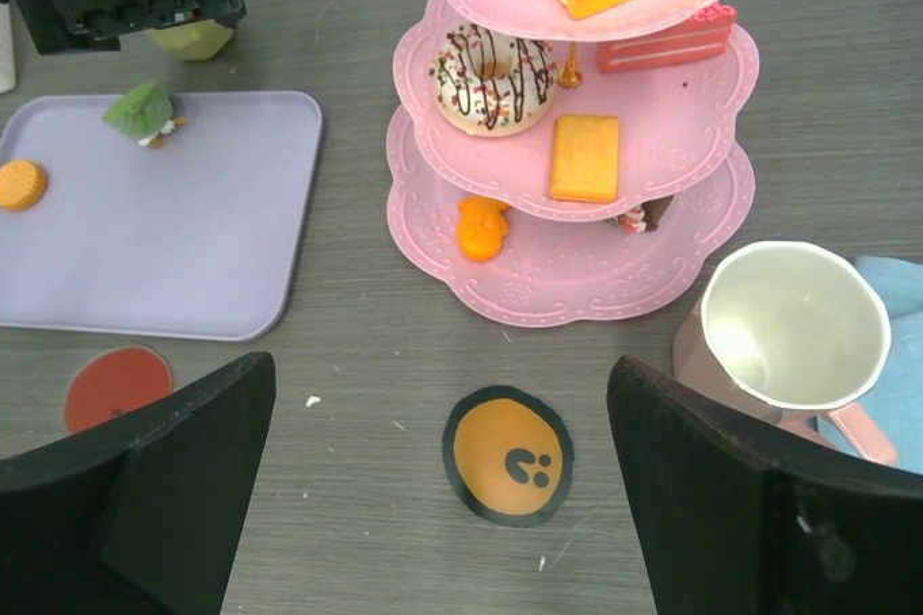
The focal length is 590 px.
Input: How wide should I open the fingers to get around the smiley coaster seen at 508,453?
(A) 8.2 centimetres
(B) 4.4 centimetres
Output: A
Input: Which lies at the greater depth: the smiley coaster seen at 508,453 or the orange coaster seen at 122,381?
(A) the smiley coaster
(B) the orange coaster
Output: B
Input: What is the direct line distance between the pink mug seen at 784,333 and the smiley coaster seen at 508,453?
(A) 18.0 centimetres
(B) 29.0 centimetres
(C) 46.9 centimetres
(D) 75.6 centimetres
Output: A
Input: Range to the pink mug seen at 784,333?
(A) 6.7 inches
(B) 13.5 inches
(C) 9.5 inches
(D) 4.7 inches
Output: B
